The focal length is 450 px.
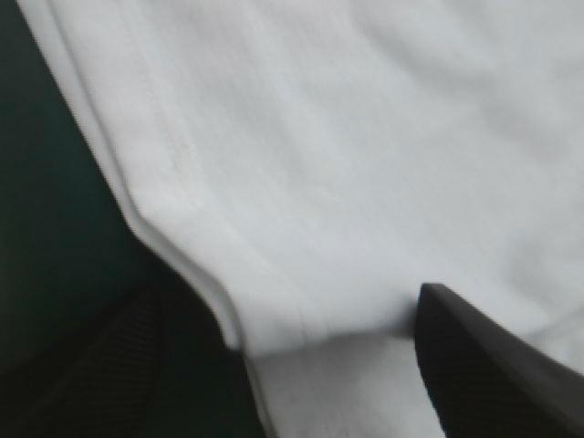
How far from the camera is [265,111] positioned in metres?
0.122

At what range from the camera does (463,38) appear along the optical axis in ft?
0.470

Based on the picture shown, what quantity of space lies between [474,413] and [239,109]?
0.087 m

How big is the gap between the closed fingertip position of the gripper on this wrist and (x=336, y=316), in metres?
0.012

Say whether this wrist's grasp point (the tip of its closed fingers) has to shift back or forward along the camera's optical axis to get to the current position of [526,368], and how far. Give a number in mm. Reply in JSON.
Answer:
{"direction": "back", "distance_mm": 42}

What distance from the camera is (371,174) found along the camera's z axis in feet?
0.446

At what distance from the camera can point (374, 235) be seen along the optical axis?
5.31 inches

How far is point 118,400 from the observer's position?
0.093 m

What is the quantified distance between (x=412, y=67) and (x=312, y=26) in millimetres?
35

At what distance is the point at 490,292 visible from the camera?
0.478ft

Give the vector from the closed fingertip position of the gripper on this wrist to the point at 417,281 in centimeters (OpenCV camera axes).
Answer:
(3.8, -0.6, 1.8)

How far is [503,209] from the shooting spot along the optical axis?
148mm

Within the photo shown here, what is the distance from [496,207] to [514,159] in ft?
0.056

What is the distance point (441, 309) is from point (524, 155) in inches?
2.97

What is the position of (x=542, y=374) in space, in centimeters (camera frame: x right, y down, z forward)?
(4.2, 3.0, 7.6)

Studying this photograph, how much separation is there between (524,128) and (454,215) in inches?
1.51

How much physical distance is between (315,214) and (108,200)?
0.054 m

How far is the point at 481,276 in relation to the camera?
14.6 centimetres

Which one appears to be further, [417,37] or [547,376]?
[417,37]

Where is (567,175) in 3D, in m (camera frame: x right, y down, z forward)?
(0.094, -0.007, 0.154)

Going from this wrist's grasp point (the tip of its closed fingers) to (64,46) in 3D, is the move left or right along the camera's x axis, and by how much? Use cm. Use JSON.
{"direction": "left", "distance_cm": 5.2}

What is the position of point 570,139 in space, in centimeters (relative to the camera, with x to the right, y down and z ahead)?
(9.6, -1.9, 15.5)

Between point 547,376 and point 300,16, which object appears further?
point 300,16

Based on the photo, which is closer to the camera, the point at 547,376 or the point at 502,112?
the point at 547,376

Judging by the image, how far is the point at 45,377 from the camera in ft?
0.245
